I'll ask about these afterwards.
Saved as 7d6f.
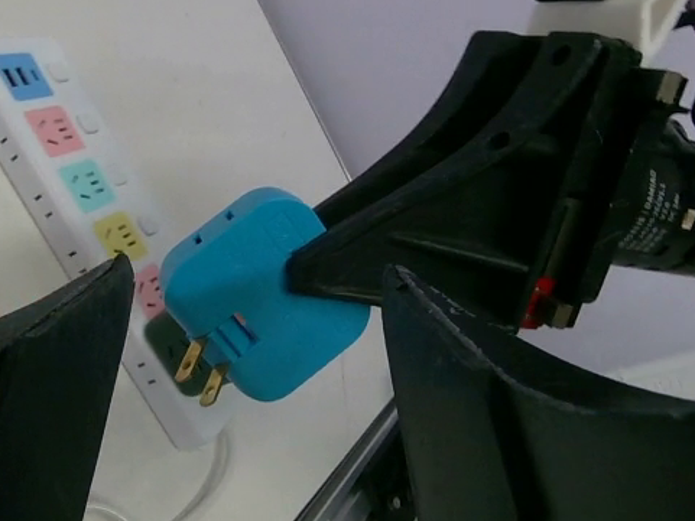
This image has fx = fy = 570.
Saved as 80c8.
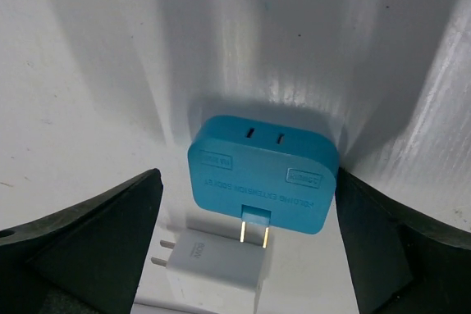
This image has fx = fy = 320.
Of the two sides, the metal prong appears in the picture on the left.
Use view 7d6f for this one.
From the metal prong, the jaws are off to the right as seen in the photo.
